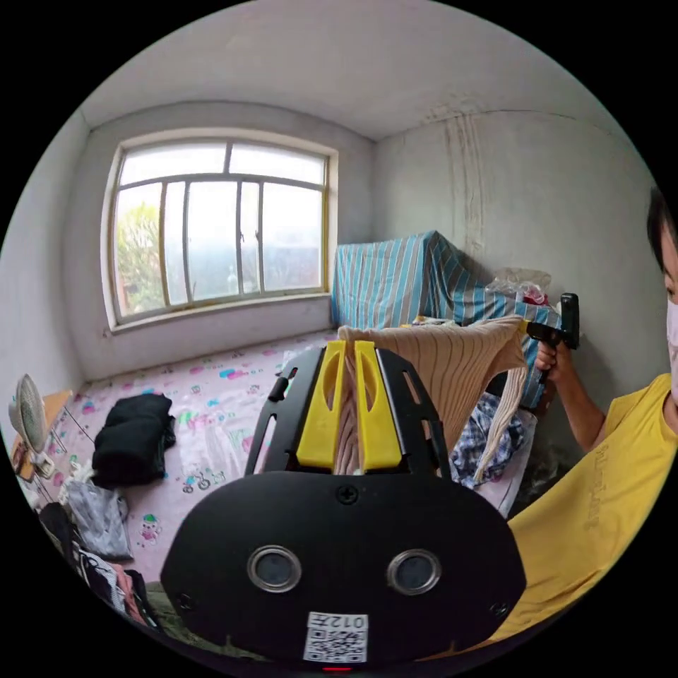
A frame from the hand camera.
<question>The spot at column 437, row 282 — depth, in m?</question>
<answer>~1.51 m</answer>
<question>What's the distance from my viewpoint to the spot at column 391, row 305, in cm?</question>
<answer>~189 cm</answer>
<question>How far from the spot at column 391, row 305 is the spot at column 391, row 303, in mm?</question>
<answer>~22 mm</answer>
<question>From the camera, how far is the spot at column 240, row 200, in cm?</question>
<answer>~196 cm</answer>
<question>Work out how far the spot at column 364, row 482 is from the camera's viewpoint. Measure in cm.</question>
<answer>~5 cm</answer>
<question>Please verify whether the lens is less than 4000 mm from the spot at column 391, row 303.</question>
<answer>yes</answer>
